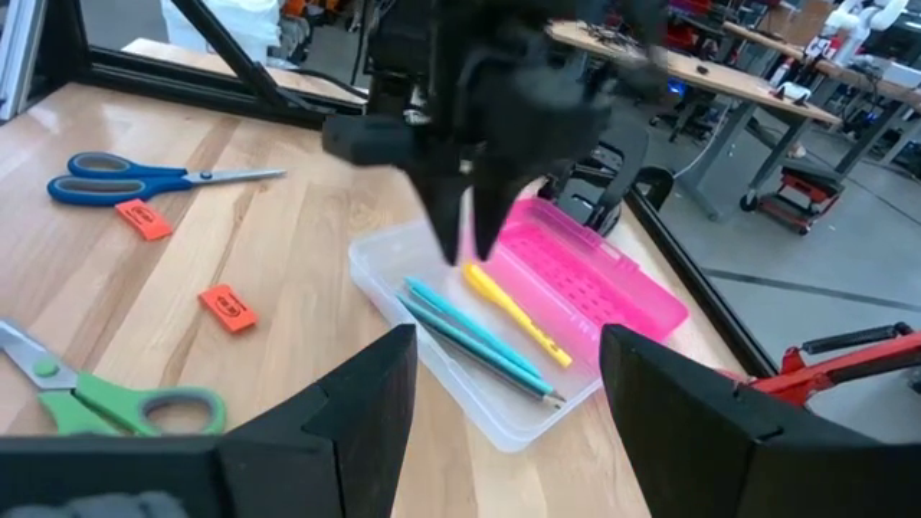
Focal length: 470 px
When the wrist drifts right in the image from above the teal pen at <426, 294>, is it going away from or toward the green scissors at <88, 402>?
away from
In a coordinate system for this image where y increases upward, would the teal pen at <426, 294> get a higher y value than the green scissors at <88, 402>?
yes
Would a person facing the camera see the teal pen at <426, 294> to the right of the green scissors at <88, 402>?
no
Reading the picture as a north-up map, is the green scissors at <88, 402> further north than the teal pen at <426, 294>?
no
If depth is the z coordinate along the optical axis, pointing away from the lens, is the depth of the teal pen at <426, 294> higher than that of the green scissors at <88, 402>?
yes
